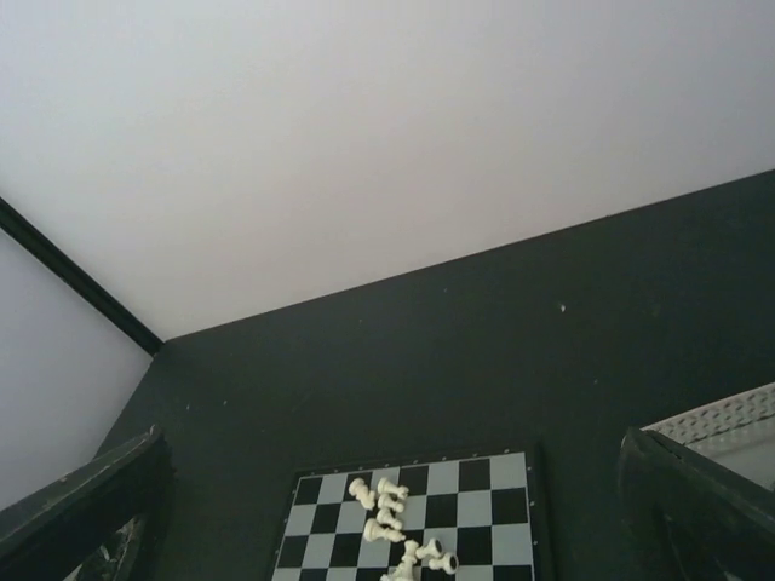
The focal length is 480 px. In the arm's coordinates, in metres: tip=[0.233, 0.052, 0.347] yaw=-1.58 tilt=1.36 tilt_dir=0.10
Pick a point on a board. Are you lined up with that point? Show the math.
Board: at (477, 501)
Spot straight below the gripper: below the picture
Offset right in the picture: about -0.075 m
Offset up in the picture: about 0.155 m
Picture right, in the arm's axes = (cos(yaw), sin(yaw)) = (cos(-1.58), sin(-1.58)) = (-0.009, -1.000)
Picture up, in the arm's axes = (-sin(yaw), cos(yaw)) = (1.000, -0.009)
Move = offset right * picture right + offset up * picture up = -0.075 * (-0.009, -1.000) + 0.155 * (1.000, -0.009) = (0.156, 0.074) m
Target = tip + move = (0.233, 0.052) + (0.156, 0.074) = (0.389, 0.126) m
Length of the move = sqrt(0.156^2 + 0.074^2) = 0.173 m
Lined up (within 0.02 m)? 0.173 >= 0.02, so no
